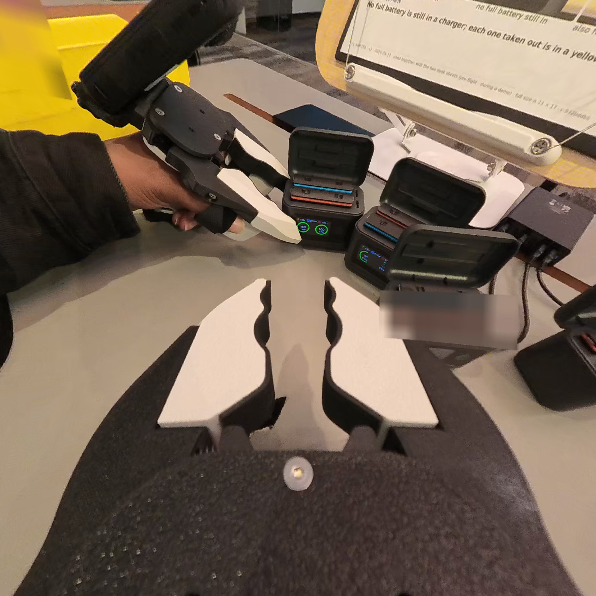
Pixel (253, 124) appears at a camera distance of 16.1 inches.
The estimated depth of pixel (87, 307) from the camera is 8.1 inches.
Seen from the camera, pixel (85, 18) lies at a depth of 12.3 inches.
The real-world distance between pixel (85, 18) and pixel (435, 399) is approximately 21.3 inches.
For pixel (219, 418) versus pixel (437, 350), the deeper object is pixel (437, 350).
